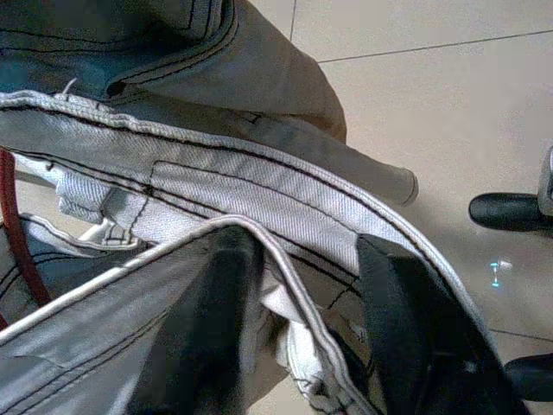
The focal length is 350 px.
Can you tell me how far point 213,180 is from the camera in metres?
0.114

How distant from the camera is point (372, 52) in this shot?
800mm

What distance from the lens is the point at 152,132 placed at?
4.02 inches

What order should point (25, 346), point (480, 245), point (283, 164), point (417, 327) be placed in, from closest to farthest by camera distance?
point (417, 327) < point (25, 346) < point (283, 164) < point (480, 245)

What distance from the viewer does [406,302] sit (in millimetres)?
70

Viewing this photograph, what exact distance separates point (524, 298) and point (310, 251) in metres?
0.669

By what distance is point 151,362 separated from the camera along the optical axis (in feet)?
0.211

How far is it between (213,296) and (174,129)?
0.056 meters

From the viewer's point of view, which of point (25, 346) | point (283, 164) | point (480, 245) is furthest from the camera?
point (480, 245)

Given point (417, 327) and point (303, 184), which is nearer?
point (417, 327)

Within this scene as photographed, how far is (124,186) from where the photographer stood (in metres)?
0.116

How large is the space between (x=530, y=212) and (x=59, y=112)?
68.5 cm

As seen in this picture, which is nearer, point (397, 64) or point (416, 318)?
point (416, 318)

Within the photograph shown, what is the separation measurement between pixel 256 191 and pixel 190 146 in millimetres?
25

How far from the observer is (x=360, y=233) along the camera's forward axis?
109mm

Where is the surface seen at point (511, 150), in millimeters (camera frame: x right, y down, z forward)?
(439, -106, 654)

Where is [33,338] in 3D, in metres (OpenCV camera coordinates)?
(-0.061, 0.033, 0.086)

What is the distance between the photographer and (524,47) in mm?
672

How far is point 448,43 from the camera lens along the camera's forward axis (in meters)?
0.732

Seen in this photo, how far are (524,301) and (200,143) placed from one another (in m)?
0.707

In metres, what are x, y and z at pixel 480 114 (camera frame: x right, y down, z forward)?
(0.398, -0.181, 0.685)

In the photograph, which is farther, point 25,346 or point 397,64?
point 397,64

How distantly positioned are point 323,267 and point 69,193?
9.2cm
